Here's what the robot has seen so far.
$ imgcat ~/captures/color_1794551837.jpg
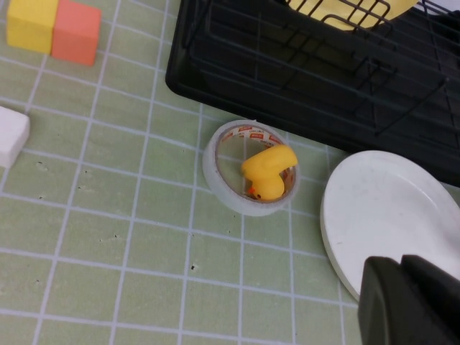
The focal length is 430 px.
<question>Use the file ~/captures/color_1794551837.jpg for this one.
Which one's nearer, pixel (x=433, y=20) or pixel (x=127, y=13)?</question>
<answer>Pixel (x=127, y=13) is closer.</answer>
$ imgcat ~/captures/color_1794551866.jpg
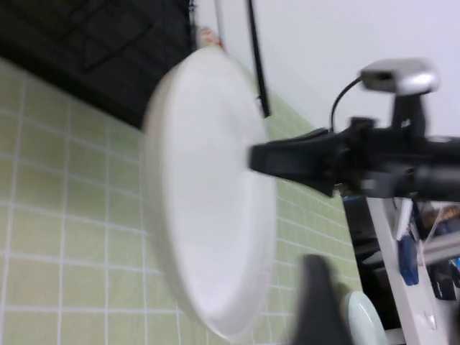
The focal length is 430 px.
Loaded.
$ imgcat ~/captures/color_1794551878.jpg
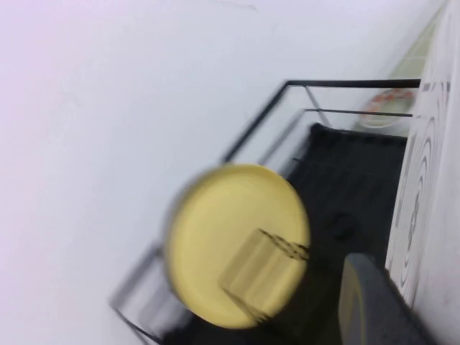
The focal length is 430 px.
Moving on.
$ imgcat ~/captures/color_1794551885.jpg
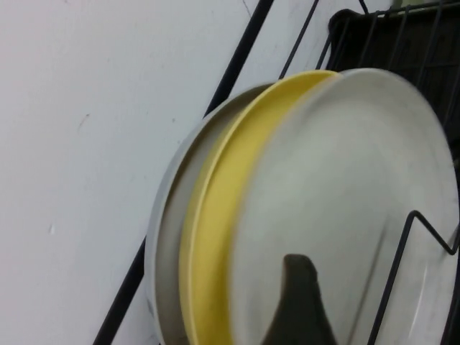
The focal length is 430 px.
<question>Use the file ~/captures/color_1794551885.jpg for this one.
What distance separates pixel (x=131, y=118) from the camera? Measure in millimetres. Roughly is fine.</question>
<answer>The camera is 275 mm from pixel (x=131, y=118).</answer>
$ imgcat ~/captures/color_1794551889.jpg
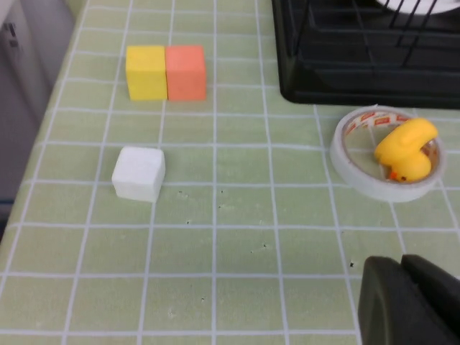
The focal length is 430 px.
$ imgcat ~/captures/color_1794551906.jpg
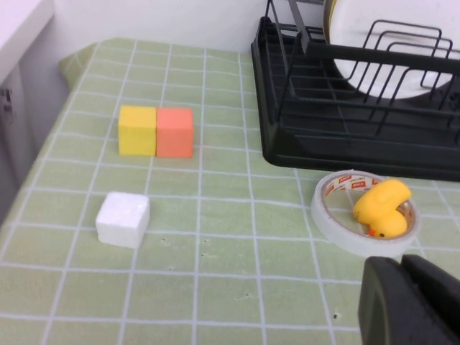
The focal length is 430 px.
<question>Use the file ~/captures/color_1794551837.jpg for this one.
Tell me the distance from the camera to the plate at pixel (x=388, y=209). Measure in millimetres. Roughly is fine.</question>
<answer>479 mm from the camera.</answer>
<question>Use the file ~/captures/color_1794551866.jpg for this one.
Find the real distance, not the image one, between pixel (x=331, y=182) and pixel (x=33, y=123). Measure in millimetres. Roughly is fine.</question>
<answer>It's about 277 mm.</answer>
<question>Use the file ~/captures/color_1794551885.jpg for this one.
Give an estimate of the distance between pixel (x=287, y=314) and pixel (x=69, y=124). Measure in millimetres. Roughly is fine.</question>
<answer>My estimate is 196 mm.</answer>
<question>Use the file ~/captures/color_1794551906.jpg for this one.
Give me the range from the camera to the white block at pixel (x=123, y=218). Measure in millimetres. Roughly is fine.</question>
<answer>Roughly 350 mm.</answer>
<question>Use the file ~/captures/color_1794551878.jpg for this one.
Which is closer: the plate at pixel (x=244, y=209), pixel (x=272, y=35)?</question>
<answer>The nearer one is the plate at pixel (x=244, y=209).</answer>
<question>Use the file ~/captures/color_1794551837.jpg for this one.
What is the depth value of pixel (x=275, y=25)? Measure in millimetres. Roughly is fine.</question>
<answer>Roughly 521 mm from the viewpoint.</answer>
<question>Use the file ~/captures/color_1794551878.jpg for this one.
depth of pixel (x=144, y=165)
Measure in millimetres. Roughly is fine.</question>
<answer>I'd estimate 554 mm.</answer>
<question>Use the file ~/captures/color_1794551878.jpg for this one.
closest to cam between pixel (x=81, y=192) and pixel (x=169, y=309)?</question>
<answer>That's pixel (x=81, y=192).</answer>
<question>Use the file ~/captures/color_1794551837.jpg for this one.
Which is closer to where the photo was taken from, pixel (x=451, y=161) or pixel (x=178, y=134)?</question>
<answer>Pixel (x=178, y=134), by the look of it.</answer>
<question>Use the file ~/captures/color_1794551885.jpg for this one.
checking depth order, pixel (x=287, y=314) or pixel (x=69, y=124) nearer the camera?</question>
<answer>It looks like pixel (x=287, y=314) is nearer.</answer>
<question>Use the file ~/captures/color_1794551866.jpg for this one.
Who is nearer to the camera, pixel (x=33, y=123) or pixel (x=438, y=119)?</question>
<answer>Pixel (x=33, y=123), I think.</answer>
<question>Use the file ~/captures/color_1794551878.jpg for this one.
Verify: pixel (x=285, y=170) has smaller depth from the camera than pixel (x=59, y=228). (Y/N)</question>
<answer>N.</answer>
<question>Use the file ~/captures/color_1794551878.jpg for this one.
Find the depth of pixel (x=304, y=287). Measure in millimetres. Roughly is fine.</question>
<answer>Pixel (x=304, y=287) sits about 553 mm away.</answer>
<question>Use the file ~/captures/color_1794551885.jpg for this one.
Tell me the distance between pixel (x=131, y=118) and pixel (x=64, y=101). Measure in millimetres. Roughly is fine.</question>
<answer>approx 46 mm</answer>
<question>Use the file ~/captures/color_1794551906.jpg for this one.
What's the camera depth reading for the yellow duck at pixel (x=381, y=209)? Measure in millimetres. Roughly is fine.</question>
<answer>I'd say 381 mm.</answer>
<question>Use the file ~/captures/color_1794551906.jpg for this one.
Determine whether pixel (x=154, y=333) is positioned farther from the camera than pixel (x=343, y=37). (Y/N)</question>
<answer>N.</answer>
